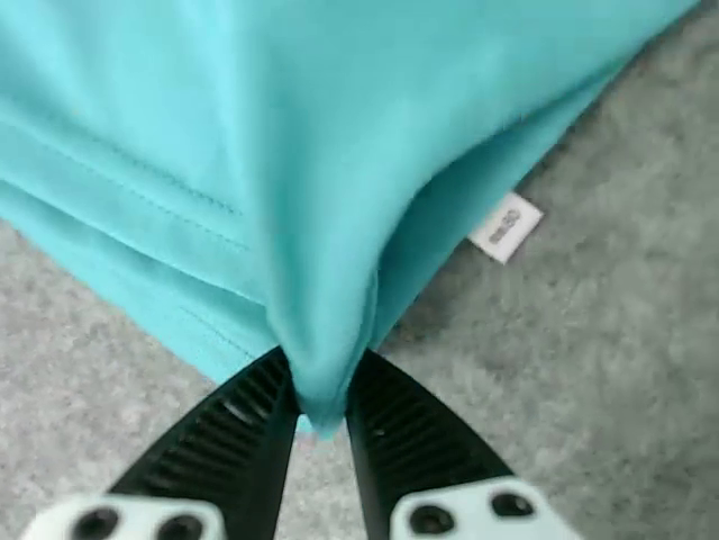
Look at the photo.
The distance from the small white label at pixel 507,224 to the teal shirt at pixel 337,169 is 4.4 cm.
The distance from the spot at 622,91 to the spot at 64,235 is 15.0 cm.
The distance from the spot at 196,359 to the spot at 580,102 is 12.0 cm.
The distance from the spot at 339,278 to the spot at 294,521 is 8.3 cm.
